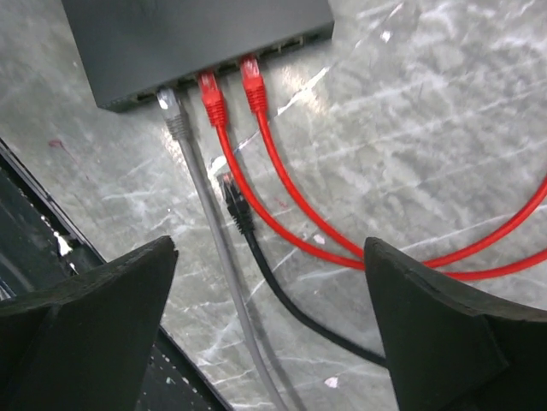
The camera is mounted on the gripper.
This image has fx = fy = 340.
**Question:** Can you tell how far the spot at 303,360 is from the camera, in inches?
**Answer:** 9.6 inches

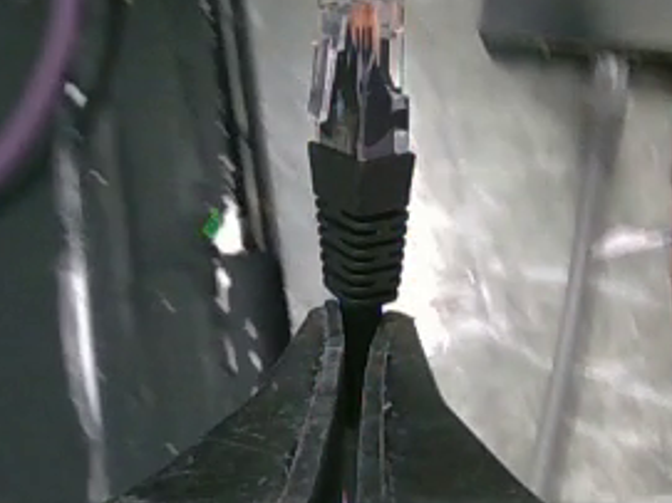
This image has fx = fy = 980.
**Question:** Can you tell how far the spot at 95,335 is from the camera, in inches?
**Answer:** 14.1 inches

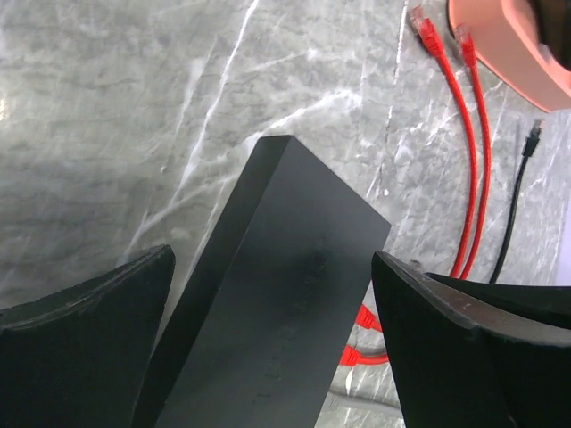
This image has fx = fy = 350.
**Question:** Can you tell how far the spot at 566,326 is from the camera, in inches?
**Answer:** 6.7 inches

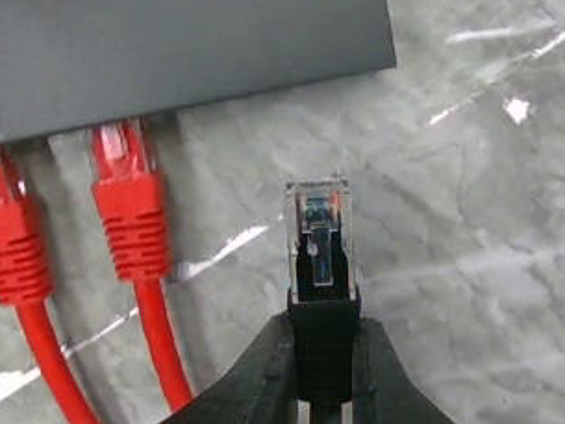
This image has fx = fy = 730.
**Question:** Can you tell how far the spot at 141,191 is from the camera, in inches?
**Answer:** 6.0 inches

